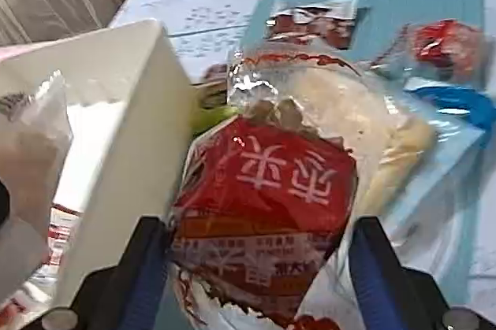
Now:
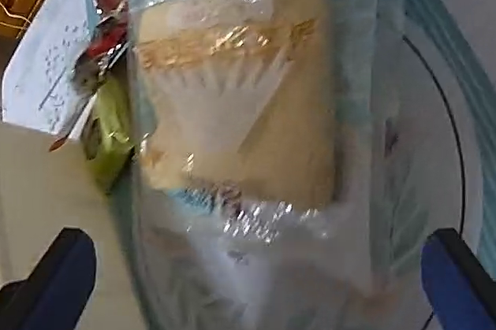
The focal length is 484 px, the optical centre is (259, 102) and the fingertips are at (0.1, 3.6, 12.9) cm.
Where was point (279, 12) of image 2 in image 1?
[403, 130]
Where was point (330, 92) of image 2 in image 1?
[396, 188]
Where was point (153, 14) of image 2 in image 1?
[330, 71]
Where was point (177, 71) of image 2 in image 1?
[319, 111]
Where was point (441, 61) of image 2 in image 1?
[460, 216]
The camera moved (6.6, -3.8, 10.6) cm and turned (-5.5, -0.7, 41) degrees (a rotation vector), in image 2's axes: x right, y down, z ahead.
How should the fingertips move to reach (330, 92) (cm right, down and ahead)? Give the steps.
Match in image 1: (396, 188)
Lens distortion: too large to triangulate
Depth by eye ≈ 17.9 cm
Right of the camera = (x - centre x) × depth / focal length = (330 - 259) × 17.9 / 484 = 2.6 cm
Down from the camera = (y - centre y) × depth / focal length = (92 - 102) × 17.9 / 484 = -0.4 cm
From the fingertips = (right, down, depth) - fingertips = (2.6, -0.4, 17.9) - (0.1, 3.6, 12.9) = (2.5, -4.0, 5.0) cm
Between the fingers? no
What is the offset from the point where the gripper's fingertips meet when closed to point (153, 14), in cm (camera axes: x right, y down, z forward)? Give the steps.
Match in image 1: (330, 71)
Lens distortion: small
Corrected for the turn = (330, 71) rotated by (5.5, 0.7, -41) degrees = (282, -14)
Shift in x = 282 - 153 = 129 px
Pixels from centre = 282 - 259 = 23 px
Depth = (focal length × move right - pixels from centre × move ahead) / shift = (484 × 6.6 - 23 × 10.6) / 129 = (3194.4 - 243.8) / 129 = 2950.6 / 129 = 22.9 cm
Right of the camera ≈ -5.2 cm
Down from the camera ≈ -4.3 cm
From the fingertips = (right, down, depth) - fingertips = (-5.2, -4.3, 22.9) - (0.1, 3.6, 12.9) = (-5.3, -7.9, 10.0) cm
Between the fingers? no
